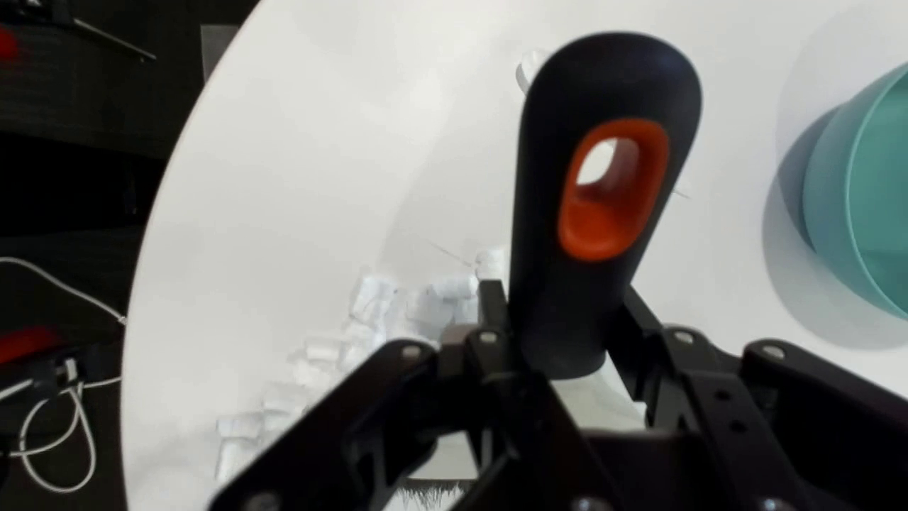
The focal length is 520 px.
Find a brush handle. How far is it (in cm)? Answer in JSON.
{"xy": [616, 86], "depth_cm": 9.5}
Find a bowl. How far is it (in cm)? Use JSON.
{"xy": [862, 196], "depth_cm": 35.1}
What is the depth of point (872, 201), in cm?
35.2
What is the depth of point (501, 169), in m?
0.336
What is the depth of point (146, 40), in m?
1.012
